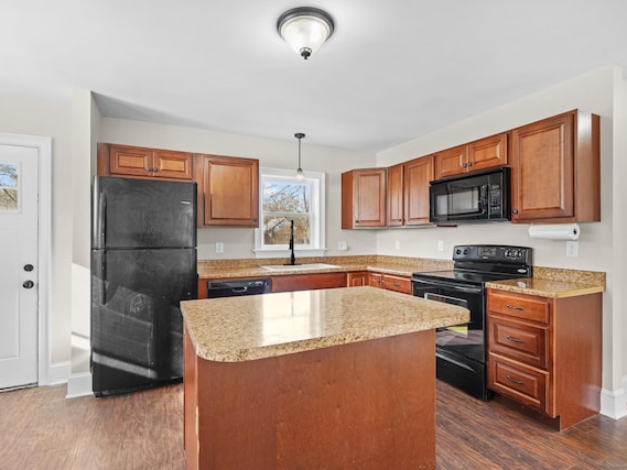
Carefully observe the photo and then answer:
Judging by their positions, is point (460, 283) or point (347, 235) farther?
point (347, 235)

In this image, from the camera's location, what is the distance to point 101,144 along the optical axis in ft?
10.2

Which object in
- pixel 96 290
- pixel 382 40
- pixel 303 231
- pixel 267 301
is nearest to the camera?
pixel 267 301

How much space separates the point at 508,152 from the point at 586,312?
1268mm

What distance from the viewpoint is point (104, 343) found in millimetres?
2764

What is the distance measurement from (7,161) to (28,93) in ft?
1.94

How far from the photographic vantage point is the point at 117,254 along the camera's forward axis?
2778mm

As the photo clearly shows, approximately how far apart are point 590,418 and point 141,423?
9.95 ft

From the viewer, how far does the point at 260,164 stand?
4095 mm

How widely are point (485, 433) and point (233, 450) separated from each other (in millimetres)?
1813

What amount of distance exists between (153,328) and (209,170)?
61.2 inches

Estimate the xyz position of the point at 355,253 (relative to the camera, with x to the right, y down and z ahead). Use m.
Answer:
(0.55, 0.25, 4.65)

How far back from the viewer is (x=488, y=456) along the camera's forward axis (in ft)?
6.55

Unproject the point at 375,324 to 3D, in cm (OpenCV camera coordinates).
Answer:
(22, 32, 128)

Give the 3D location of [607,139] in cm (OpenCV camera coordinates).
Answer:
(201, -66, 242)

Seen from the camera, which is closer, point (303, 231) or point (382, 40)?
point (382, 40)

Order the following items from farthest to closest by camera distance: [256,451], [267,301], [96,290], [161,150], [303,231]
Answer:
[303,231]
[161,150]
[96,290]
[267,301]
[256,451]

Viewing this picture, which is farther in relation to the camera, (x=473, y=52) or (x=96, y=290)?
(x=96, y=290)

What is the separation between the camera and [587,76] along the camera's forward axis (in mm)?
2527

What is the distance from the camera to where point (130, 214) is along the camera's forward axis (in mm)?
2813

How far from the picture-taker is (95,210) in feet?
9.15

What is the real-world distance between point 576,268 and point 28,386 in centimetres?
447

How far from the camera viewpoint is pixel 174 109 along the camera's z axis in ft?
10.5
